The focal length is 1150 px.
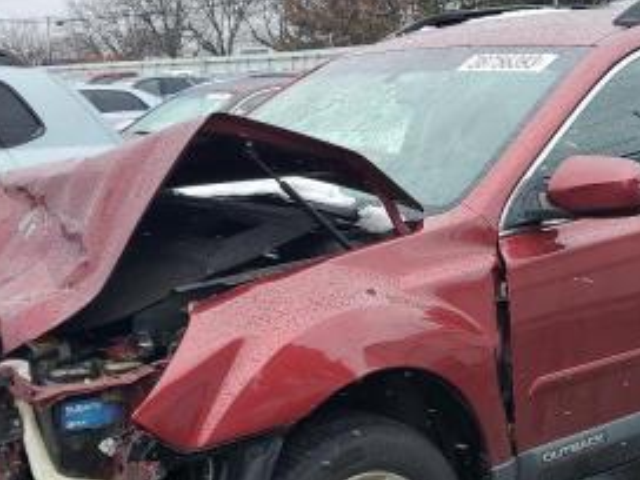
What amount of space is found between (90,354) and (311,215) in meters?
0.69

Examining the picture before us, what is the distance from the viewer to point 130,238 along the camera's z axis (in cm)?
277

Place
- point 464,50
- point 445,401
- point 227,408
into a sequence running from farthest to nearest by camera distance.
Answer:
point 464,50 → point 445,401 → point 227,408

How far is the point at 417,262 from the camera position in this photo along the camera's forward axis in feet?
10.1

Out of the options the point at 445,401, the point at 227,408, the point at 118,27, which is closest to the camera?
the point at 227,408

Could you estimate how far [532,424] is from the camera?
3.27 m

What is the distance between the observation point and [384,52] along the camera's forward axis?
4.43 m

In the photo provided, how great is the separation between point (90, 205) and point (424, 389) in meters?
1.01

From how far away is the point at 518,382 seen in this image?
10.6 feet

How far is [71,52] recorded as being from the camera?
78038 millimetres

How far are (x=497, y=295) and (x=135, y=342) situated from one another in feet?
3.31

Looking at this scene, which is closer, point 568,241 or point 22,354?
point 22,354

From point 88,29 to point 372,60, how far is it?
249 ft

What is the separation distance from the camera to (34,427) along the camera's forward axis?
261cm

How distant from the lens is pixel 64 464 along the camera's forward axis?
8.57 ft

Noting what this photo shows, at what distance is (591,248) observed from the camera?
3.38 meters

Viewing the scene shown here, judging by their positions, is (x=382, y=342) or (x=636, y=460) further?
(x=636, y=460)

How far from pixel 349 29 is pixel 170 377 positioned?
5137 centimetres

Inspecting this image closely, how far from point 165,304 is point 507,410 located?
1.00m

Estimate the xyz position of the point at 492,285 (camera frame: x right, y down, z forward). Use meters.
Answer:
(0.48, 0.13, 3.18)

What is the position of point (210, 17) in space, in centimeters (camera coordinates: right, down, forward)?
(-690, -1406, 7561)

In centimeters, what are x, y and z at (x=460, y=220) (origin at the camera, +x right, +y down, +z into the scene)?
(39, -6, 322)

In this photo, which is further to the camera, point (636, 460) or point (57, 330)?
point (636, 460)
